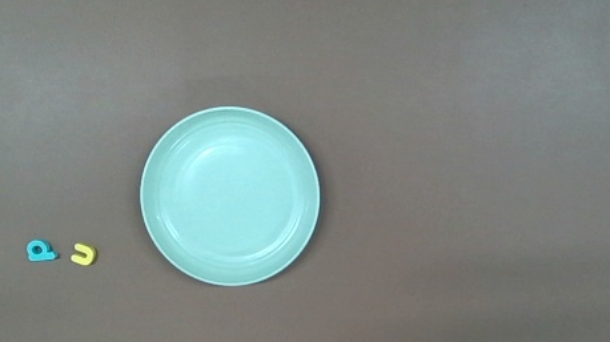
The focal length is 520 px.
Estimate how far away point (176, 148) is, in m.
0.573
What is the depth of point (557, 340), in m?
0.618
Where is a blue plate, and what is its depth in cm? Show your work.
Pixel: (231, 192)
Edge pixels: (166, 133), (293, 260)
Apparent size = √((293 − 166)² + (260 − 133)²) = 180 px
Physical size ≈ 19.8 cm
Depth = focal length × physical size / apparent size = 520 × 19.8 / 180 = 57.2 cm
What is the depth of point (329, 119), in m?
0.577
